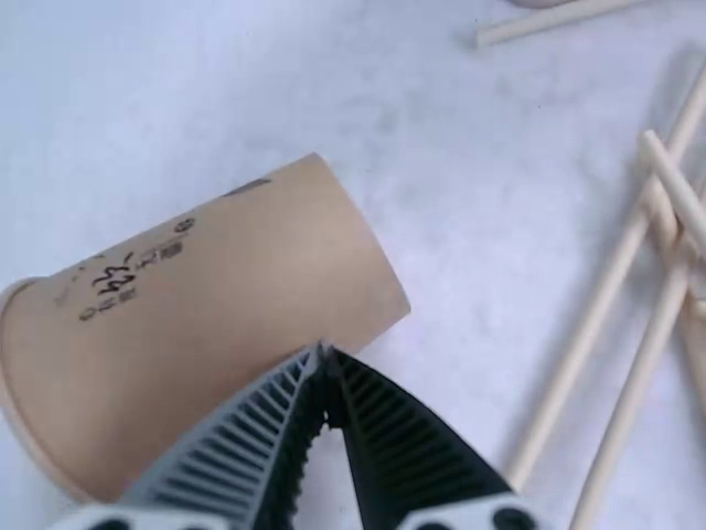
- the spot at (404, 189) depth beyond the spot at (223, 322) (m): 0.05
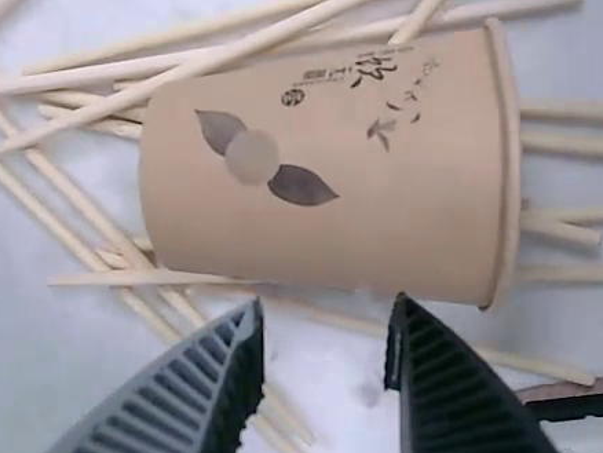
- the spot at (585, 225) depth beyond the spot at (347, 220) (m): 0.07
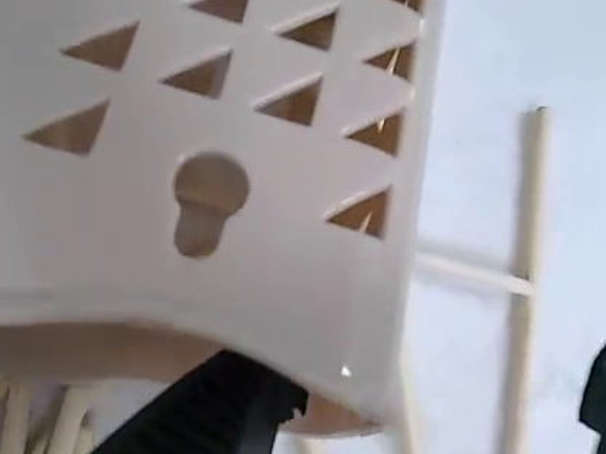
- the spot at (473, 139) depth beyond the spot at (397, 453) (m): 0.03
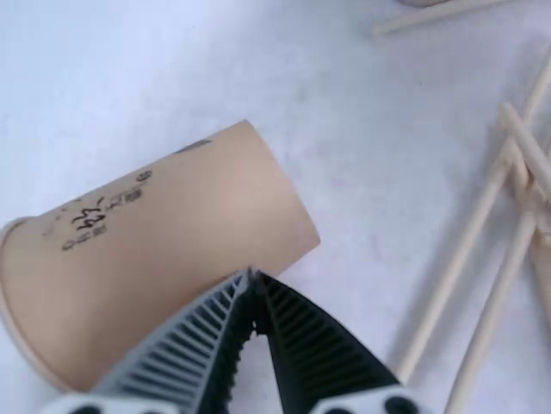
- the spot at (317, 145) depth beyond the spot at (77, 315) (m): 0.06
